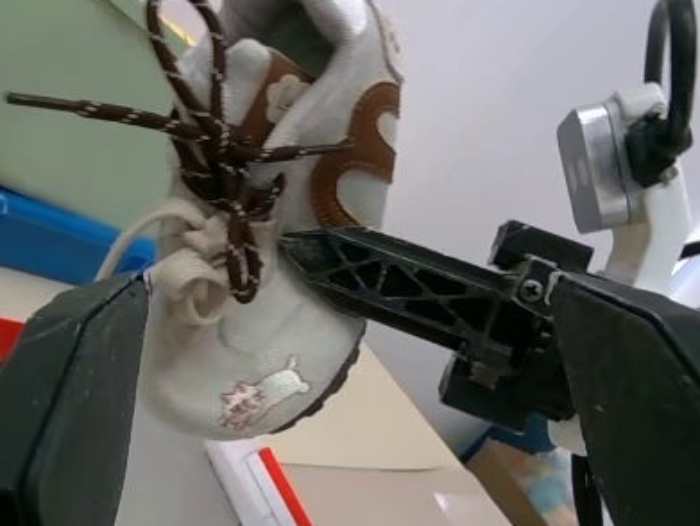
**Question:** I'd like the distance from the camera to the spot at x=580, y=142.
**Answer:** Close to 217 mm.

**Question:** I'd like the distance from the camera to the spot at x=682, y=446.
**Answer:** Close to 73 mm.

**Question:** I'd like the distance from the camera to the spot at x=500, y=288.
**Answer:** Close to 210 mm.

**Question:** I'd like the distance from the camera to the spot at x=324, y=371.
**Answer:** Close to 220 mm.

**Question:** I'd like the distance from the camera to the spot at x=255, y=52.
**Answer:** Close to 192 mm.

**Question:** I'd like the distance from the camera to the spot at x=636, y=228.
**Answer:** Close to 217 mm.

